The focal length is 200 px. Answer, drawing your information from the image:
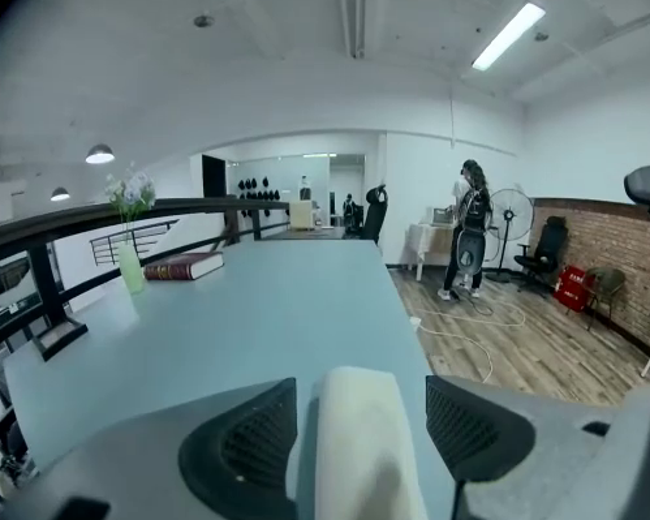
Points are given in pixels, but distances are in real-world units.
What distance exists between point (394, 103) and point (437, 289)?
2.637m

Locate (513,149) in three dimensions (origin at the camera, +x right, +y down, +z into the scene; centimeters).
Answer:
(286.6, -190.6, 208.8)

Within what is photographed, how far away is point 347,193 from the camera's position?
477.1cm

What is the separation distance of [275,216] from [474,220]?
13.899ft

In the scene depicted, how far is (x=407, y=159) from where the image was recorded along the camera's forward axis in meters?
2.541

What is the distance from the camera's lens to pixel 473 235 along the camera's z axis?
155.5cm

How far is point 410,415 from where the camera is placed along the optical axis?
119mm

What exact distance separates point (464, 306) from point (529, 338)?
27.28 inches

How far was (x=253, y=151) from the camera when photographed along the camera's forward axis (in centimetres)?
420.4

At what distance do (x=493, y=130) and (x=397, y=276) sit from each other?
2785 millimetres

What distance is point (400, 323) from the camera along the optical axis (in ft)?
0.840

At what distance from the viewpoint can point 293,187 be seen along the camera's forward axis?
440.5cm

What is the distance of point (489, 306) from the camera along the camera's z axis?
1.561m

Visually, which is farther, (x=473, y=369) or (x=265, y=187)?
(x=265, y=187)

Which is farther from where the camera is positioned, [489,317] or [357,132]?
[357,132]

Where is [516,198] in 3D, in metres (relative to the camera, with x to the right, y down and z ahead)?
(2.661, -0.986, 1.994)

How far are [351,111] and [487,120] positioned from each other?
6.885 feet

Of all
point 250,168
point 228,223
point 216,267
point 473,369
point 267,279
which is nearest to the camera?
point 267,279

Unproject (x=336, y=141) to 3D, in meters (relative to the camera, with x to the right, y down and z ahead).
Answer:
(0.181, -2.493, 3.884)

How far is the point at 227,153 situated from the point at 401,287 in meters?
4.579

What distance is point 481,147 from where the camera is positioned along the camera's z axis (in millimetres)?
2263

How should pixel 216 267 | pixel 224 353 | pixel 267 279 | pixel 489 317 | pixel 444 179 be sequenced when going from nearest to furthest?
pixel 224 353 → pixel 267 279 → pixel 216 267 → pixel 489 317 → pixel 444 179

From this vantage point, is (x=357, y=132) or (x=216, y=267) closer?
(x=216, y=267)
